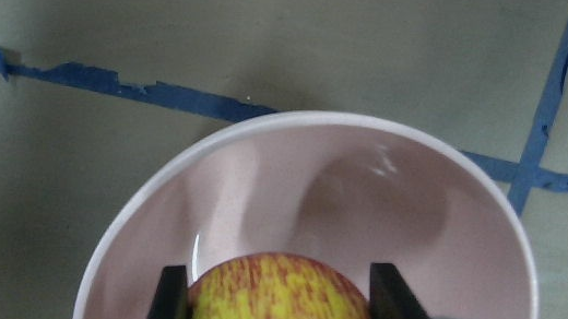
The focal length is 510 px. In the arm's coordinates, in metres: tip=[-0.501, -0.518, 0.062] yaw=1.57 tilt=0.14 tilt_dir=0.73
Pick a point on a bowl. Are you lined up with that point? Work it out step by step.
Bowl: pixel (350, 190)
Going straight down, the gripper lands at: (253, 214)
Gap right in the picture ≈ 0.041 m
Gap up in the picture ≈ 0.011 m
Picture right, in the arm's axes = (cos(yaw), sin(yaw)) = (cos(1.57), sin(1.57)) = (0.001, 1.000)
Picture up, in the arm's axes = (-sin(yaw), cos(yaw)) = (-1.000, 0.001)
Move = gap right · picture right + gap up · picture up = 0.041 · (0.001, 1.000) + 0.011 · (-1.000, 0.001) = (-0.011, 0.041) m
New position = tip + move = (-0.501, -0.518) + (-0.011, 0.041) = (-0.512, -0.477) m
Length of the move = √((-0.011)² + 0.041²) = 0.042 m
Lined up (within 0.02 m)? 0.042 ≥ 0.02, so no
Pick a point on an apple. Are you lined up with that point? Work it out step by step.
Apple: pixel (272, 310)
Going straight down, the gripper lands at: (253, 214)
Gap right in the picture ≈ -0.006 m, ignoring height (the point only appears right of the landing spot because of the viewpoint)
Gap up in the picture ≈ 0.013 m, ignoring height (the point only appears below the landing spot because of the viewpoint)
Picture right, in the arm's axes = (cos(yaw), sin(yaw)) = (cos(1.57), sin(1.57)) = (0.001, 1.000)
Picture up, in the arm's axes = (-sin(yaw), cos(yaw)) = (-1.000, 0.001)
Move = gap right · picture right + gap up · picture up = -0.006 · (0.001, 1.000) + 0.013 · (-1.000, 0.001) = (-0.013, -0.006) m
New position = tip + move = (-0.501, -0.518) + (-0.013, -0.006) = (-0.514, -0.524) m
Length of the move = √((-0.013)² + (-0.006)²) = 0.014 m
Lined up (within 0.02 m)? 0.014 < 0.02, so yes
